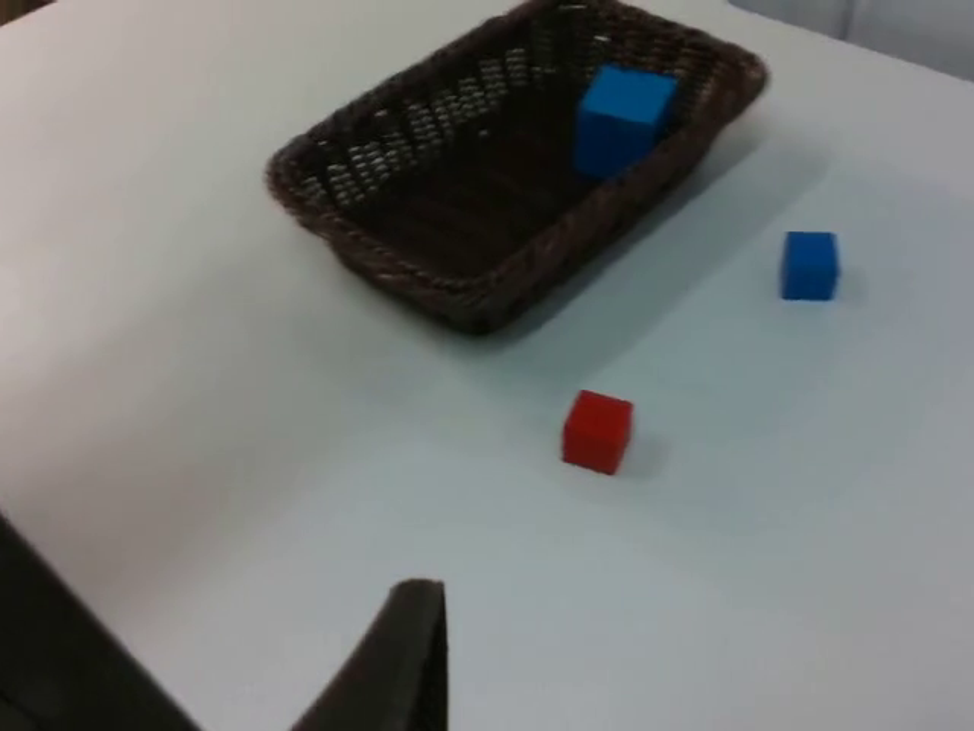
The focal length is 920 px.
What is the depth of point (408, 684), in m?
0.085
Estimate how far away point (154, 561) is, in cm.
45.7
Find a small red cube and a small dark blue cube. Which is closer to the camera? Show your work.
Small red cube: at (597, 431), depth ≈ 45.3 cm
Small dark blue cube: at (807, 264), depth ≈ 52.8 cm
Depths: 45.3 < 52.8
Answer: small red cube
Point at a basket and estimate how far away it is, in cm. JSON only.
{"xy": [382, 267], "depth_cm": 50.0}
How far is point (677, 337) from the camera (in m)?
0.533
